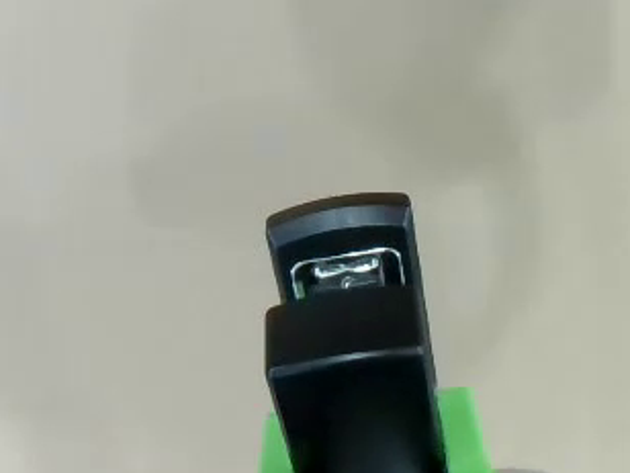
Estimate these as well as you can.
<question>What depth would a depth sensor at the camera report for the black stapler @ (x=348, y=406)?</question>
<answer>11.9 cm</answer>
<question>depth from camera for point (x=113, y=234)</question>
<answer>29.7 cm</answer>
<question>Checking: how far is point (x=526, y=271) from my camera right now?</question>
<answer>30.1 cm</answer>
<question>Depth of point (x=545, y=183) from the viewer?</question>
<answer>28.5 cm</answer>
<question>Determine whether point (x=479, y=295) is located at a distance greater than 10 cm from the camera.</question>
<answer>yep</answer>
